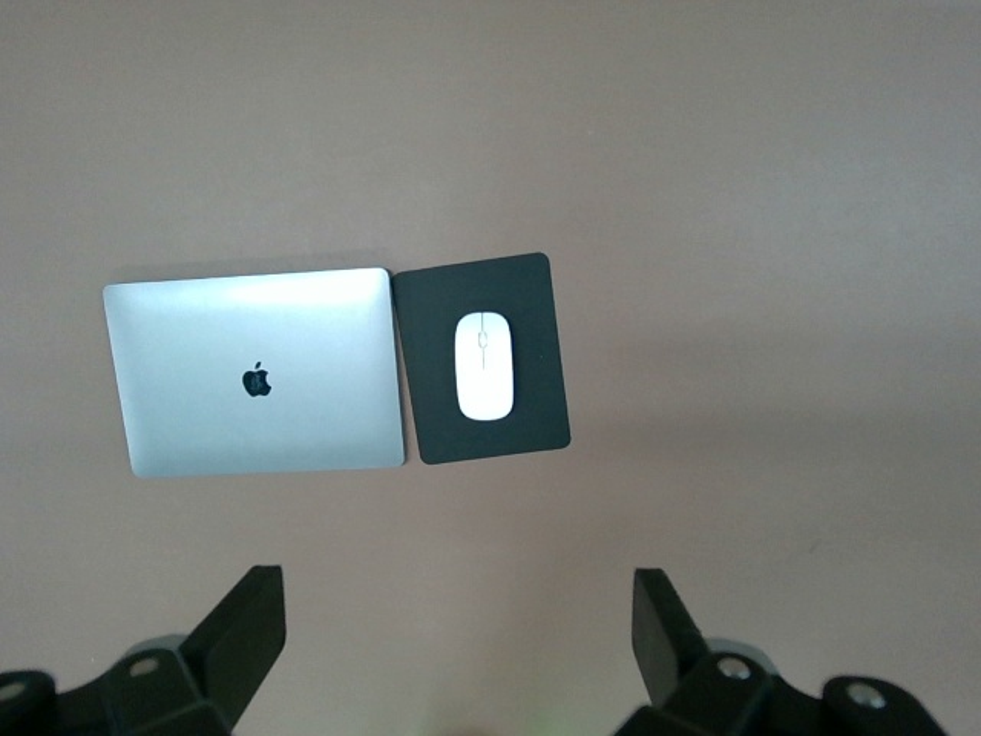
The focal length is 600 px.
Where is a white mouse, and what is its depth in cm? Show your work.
Location: (485, 371)
Opposite edges: (484, 312), (484, 420)
Size in pixels = 420 - 312 = 108 px
Actual size ≈ 11.3 cm
Distance = focal length * actual size / size in pixels = 600 * 11.3 / 108 = 62.8 cm
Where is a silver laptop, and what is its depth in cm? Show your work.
Location: (250, 374)
Opposite edges: (119, 384), (395, 366)
Size in pixels = sqrt((395 - 119)^2 + (384 - 366)^2) = 277 px
Actual size ≈ 30.4 cm
Distance = focal length * actual size / size in pixels = 600 * 30.4 / 277 = 65.8 cm
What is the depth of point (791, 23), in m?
0.571
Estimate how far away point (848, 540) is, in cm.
65.1
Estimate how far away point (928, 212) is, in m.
0.595
